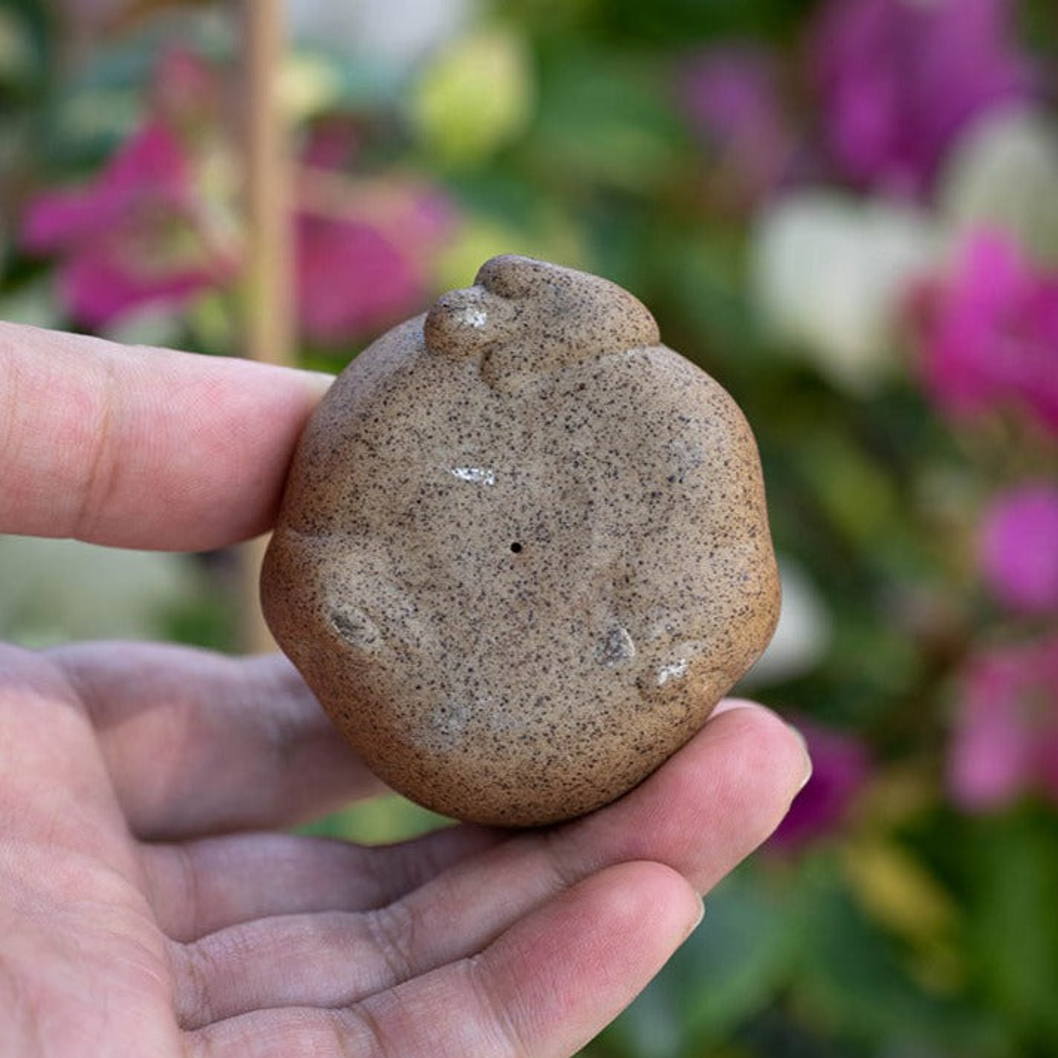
**Question:** width check, the white flower at x=839, y=279 vs 7 centimetres: is it wider
**Answer:** no

**Question:** Please report the distance between the lens and the white flower at x=839, y=279.
**Answer:** 39.7 centimetres

